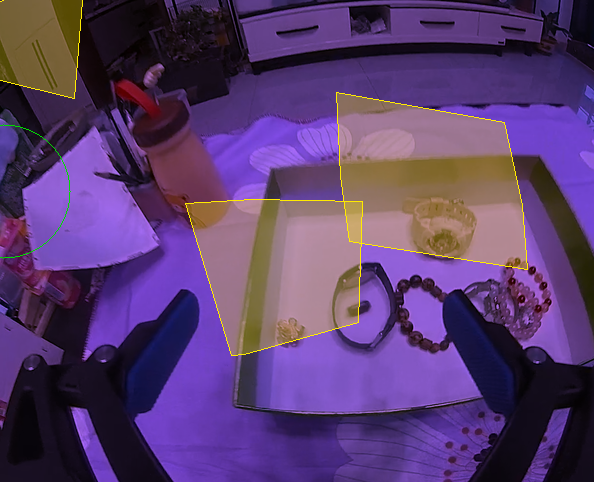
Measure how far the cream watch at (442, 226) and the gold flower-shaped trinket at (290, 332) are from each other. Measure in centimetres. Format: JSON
{"value_cm": 15.6}

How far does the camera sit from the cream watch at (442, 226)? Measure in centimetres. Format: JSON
{"value_cm": 23.8}

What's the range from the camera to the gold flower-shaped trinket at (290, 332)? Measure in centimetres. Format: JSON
{"value_cm": 23.8}

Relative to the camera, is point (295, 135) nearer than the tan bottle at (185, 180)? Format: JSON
{"value": false}

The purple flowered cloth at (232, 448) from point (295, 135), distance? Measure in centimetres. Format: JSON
{"value_cm": 39.5}

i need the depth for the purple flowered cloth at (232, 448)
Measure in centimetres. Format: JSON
{"value_cm": 20.1}

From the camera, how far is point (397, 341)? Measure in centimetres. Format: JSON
{"value_cm": 23.0}

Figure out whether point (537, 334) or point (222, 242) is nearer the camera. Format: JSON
{"value": "point (537, 334)"}

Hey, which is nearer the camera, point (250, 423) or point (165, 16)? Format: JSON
{"value": "point (250, 423)"}

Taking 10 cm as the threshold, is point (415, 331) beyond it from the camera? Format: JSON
{"value": true}

